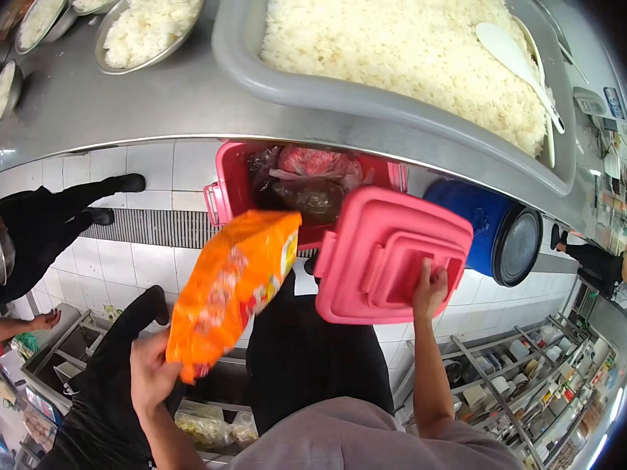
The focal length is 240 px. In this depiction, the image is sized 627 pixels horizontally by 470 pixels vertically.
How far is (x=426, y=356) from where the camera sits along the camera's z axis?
402 mm

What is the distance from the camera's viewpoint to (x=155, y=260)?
114.7 centimetres

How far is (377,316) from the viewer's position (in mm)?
522

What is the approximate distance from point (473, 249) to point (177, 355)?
977 millimetres

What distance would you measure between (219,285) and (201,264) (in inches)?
2.50

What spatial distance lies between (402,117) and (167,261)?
4.389ft

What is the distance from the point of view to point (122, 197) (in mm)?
1009

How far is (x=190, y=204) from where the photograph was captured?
3.584 ft

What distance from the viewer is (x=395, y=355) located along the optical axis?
153.8 centimetres

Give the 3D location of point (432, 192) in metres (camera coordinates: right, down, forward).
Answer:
(0.625, -0.224, 1.133)

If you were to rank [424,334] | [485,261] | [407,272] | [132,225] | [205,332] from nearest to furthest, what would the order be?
[205,332] → [424,334] → [407,272] → [485,261] → [132,225]

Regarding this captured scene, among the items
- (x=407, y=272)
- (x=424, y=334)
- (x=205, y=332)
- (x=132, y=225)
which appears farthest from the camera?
(x=132, y=225)

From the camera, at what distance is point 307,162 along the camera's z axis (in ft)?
2.278

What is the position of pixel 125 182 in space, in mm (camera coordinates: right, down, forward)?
(-975, -292, 954)

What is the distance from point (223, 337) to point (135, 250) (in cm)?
127.1

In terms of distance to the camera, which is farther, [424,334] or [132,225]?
[132,225]

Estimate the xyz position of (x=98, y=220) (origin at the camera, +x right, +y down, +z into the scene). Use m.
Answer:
(-1.288, -0.109, 1.022)

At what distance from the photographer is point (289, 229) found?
1.304 feet

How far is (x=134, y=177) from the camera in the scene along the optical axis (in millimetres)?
986

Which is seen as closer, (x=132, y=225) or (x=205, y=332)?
(x=205, y=332)

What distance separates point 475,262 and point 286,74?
95.8cm

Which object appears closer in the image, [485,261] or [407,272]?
[407,272]

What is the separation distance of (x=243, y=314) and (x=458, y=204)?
975 millimetres
